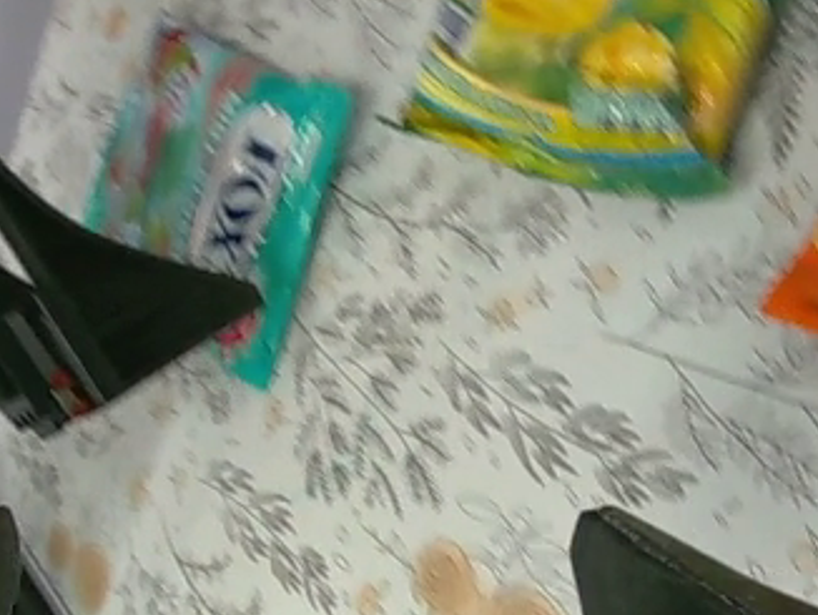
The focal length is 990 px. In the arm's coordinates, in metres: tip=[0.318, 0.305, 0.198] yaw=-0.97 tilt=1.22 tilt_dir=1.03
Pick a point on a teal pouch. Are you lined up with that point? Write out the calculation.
Teal pouch: pixel (222, 156)
Where the gripper would land if lowered vertically: (805, 539)
Error right in the picture ≈ -0.232 m
Error up in the picture ≈ 0.176 m
Picture right, in the arm's axes = (cos(yaw), sin(yaw)) = (cos(-0.97), sin(-0.97)) = (0.565, -0.825)
Picture up, in the arm's axes = (-sin(yaw), cos(yaw)) = (0.825, 0.565)
Move = error right * picture right + error up * picture up = -0.232 * (0.565, -0.825) + 0.176 * (0.825, 0.565) = (0.014, 0.291) m
Target = tip + move = (0.318, 0.305) + (0.014, 0.291) = (0.332, 0.596) m
Distance to move = sqrt(0.014^2 + 0.291^2) = 0.291 m
Lined up (within 0.02 m)? 0.291 >= 0.02, so no
